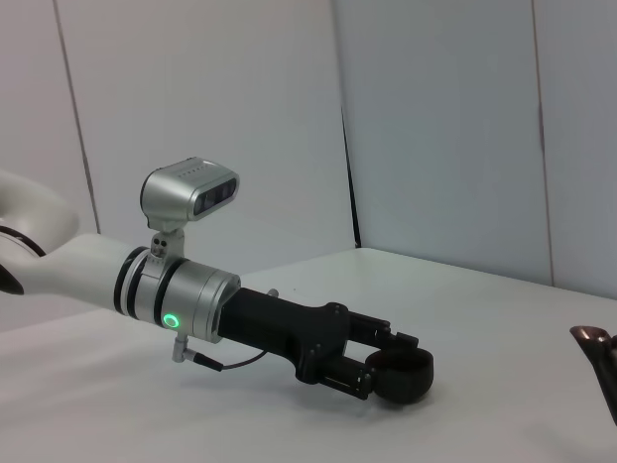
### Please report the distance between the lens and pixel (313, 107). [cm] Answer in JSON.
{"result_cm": 96.5}

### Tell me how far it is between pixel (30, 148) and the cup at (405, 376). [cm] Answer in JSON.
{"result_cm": 58.8}

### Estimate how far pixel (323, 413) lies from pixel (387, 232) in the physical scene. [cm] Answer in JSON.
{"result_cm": 53.8}

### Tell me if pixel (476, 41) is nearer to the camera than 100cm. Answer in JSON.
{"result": true}

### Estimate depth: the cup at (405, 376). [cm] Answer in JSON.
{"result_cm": 44.1}

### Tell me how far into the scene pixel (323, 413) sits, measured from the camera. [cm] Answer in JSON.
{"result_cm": 45.3}

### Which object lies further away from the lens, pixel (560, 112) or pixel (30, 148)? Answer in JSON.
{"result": "pixel (30, 148)"}

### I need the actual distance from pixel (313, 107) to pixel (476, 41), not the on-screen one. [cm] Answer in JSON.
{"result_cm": 31.9}

